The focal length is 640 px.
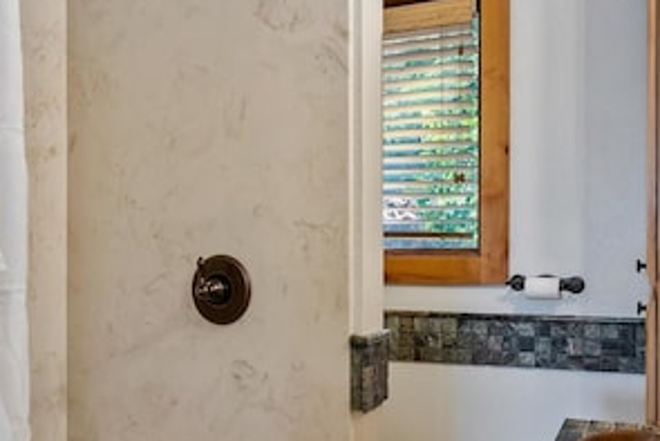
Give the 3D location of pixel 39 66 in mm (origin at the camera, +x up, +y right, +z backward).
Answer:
(407, -767, -1799)

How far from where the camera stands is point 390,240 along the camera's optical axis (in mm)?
2328

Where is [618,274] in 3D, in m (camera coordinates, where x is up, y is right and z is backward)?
(-0.17, 0.92, -1.97)

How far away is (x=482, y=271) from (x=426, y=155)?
465mm

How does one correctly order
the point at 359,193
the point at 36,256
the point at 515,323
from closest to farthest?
1. the point at 359,193
2. the point at 36,256
3. the point at 515,323

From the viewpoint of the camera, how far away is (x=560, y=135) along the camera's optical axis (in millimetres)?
2069

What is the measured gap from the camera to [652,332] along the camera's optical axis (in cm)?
143

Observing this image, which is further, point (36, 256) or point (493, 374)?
point (493, 374)

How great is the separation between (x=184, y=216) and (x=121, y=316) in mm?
334

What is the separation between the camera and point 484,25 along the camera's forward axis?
2180 millimetres

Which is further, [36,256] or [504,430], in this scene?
[504,430]

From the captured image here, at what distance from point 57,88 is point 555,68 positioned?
151cm

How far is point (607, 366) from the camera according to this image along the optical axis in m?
1.96

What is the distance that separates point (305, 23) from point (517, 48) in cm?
92

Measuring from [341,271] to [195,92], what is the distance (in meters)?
0.60

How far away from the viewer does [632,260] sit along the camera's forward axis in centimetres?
196

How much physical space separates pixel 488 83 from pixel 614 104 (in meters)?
0.41

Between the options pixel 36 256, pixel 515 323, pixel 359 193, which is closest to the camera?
pixel 359 193

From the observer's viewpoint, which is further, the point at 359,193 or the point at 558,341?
the point at 558,341

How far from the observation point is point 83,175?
183 cm

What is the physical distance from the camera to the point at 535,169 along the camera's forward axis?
210cm

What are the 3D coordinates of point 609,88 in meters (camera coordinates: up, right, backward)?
(0.42, 0.90, -2.02)

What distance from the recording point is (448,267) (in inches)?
86.8
